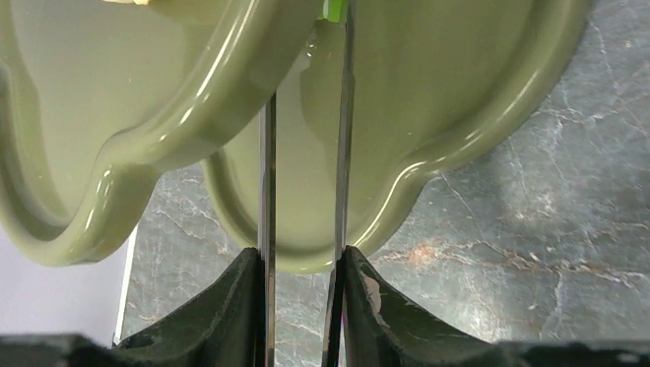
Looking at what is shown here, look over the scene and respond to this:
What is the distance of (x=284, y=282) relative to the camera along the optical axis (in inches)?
10.77

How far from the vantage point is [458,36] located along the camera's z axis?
0.638 ft

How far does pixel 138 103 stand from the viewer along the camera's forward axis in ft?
0.387

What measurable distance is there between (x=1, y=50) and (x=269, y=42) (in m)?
0.182

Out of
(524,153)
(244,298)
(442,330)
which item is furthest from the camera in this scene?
(524,153)

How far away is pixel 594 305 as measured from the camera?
171 mm

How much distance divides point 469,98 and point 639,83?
0.060 meters

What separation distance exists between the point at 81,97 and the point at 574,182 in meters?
0.191

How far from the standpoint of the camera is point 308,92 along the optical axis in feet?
0.811

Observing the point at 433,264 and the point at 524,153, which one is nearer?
the point at 524,153

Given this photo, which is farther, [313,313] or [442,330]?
[313,313]

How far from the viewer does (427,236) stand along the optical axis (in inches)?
8.42

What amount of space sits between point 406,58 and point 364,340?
158 mm

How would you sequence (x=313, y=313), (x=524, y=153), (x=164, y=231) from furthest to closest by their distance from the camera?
1. (x=164, y=231)
2. (x=313, y=313)
3. (x=524, y=153)

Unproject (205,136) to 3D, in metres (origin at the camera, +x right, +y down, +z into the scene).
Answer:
(-0.029, -0.011, 0.102)

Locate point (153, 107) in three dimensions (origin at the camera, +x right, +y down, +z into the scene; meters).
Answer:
(-0.046, -0.020, 0.112)

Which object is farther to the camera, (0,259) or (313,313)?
(0,259)

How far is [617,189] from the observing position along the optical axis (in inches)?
6.57

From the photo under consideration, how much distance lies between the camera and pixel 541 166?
18.4 centimetres

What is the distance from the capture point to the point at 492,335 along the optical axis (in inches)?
7.63

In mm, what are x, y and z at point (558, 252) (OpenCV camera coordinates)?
(97, 29, 179)

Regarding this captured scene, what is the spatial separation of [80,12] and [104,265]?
0.385m

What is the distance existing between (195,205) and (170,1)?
24.0 cm
